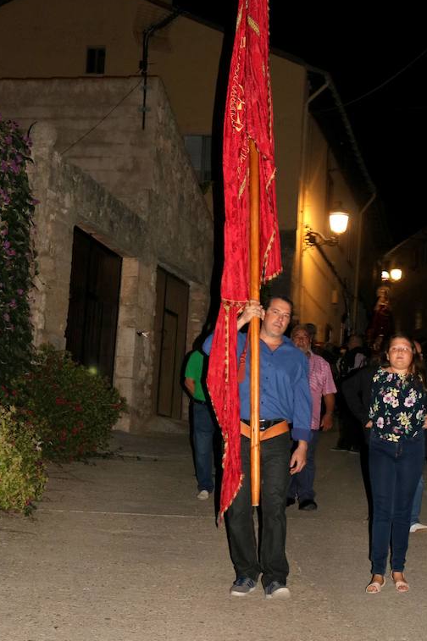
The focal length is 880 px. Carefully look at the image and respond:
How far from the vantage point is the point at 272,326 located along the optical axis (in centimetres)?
552

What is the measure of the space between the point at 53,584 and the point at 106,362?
8.40 metres

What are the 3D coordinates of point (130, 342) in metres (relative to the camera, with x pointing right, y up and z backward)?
(-1.27, -0.34, -13.47)

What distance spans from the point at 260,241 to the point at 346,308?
2631 centimetres

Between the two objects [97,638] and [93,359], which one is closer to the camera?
[97,638]

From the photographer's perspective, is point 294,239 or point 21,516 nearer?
point 21,516

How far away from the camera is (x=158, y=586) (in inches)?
212

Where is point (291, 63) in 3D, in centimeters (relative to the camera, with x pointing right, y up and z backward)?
(190, 626, -2128)

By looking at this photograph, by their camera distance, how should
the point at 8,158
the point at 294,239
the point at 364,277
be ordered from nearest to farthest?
the point at 8,158
the point at 294,239
the point at 364,277

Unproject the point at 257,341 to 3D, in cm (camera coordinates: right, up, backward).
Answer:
(27, -13, -525)

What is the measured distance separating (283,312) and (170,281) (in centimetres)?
1059

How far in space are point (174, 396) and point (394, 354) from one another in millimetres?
10690

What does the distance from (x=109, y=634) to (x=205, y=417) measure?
4566mm

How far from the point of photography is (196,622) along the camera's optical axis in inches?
186

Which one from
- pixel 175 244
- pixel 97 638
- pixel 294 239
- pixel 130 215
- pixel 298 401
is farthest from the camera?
pixel 294 239

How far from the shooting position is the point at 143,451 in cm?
1164

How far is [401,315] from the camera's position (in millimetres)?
53221

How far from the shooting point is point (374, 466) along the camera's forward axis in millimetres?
5837

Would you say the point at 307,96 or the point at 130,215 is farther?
the point at 307,96

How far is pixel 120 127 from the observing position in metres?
13.9

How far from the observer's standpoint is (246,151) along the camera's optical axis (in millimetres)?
5731

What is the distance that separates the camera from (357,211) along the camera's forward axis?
3244 cm

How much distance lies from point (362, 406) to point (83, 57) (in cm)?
1698
